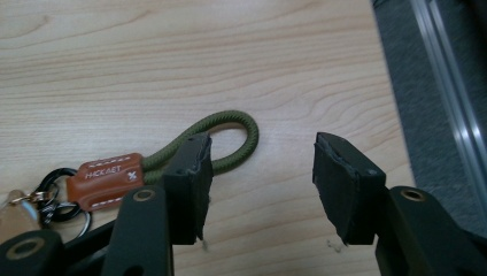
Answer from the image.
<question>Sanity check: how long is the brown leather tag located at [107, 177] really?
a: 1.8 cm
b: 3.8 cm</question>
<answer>b</answer>
